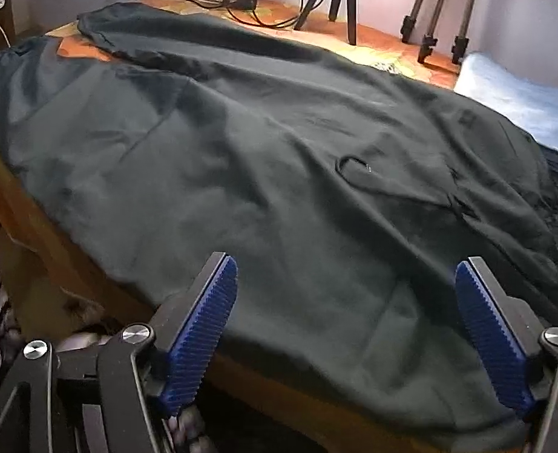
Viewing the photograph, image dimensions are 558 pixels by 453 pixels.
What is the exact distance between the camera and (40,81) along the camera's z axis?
40.7cm

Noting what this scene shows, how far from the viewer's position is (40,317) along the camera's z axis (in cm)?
59.3

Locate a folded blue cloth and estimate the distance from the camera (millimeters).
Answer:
(540, 115), 419 millimeters

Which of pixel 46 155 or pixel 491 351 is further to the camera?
pixel 46 155

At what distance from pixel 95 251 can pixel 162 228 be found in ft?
0.19

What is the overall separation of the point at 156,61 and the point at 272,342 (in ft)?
1.27

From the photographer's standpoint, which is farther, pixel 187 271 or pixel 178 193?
pixel 178 193

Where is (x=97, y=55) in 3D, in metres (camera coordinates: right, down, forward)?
(-0.289, -0.242, 0.482)

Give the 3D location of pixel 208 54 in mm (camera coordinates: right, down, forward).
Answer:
(-108, -238, 489)

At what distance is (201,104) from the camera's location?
37.2cm

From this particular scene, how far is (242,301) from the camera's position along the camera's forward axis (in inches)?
9.85

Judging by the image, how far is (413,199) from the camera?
0.989 ft

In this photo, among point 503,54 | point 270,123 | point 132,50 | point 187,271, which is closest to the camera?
point 187,271

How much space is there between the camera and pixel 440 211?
0.29m

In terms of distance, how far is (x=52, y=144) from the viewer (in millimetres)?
332

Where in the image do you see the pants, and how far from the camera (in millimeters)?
[250,157], 318 millimeters

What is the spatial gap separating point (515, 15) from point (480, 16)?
0.07m

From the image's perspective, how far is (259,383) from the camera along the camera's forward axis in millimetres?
223

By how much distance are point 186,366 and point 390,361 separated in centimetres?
18.0
